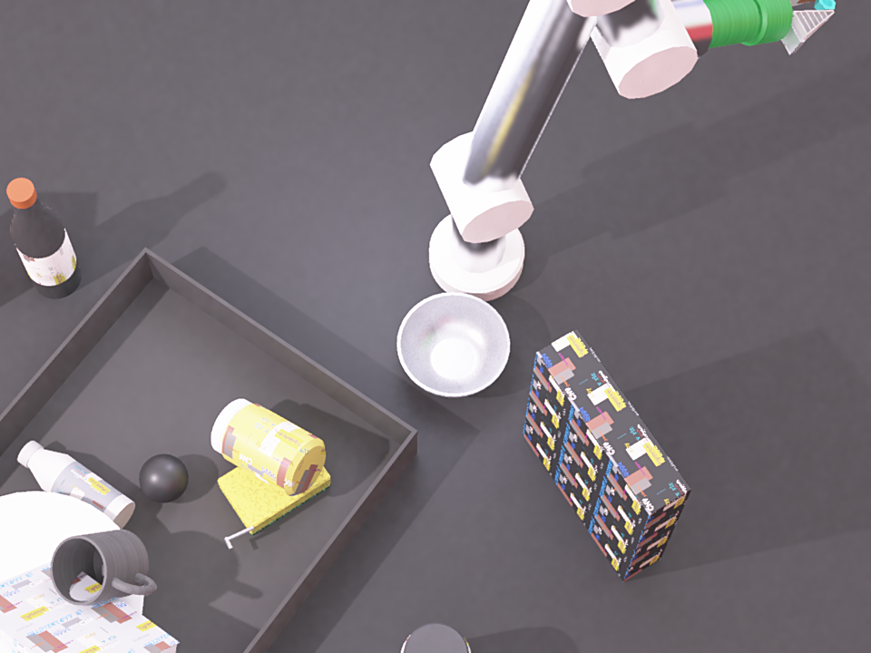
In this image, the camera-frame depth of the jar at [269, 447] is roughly 6.8 feet.
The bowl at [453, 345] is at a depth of 7.3 feet.
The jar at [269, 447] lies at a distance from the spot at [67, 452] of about 0.9 feet.
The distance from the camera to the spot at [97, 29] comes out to 7.9 feet.
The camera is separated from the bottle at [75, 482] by 6.9 feet.
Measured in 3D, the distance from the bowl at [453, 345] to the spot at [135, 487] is 1.4 feet.
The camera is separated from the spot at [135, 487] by 7.0 feet.
